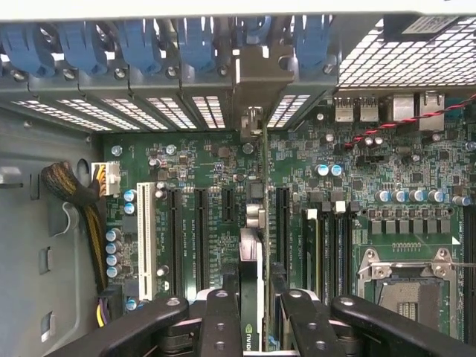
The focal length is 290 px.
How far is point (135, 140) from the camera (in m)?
0.220
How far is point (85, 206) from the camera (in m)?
0.194
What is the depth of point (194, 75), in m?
0.114
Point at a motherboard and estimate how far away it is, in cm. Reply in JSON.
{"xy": [367, 217], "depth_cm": 22.1}
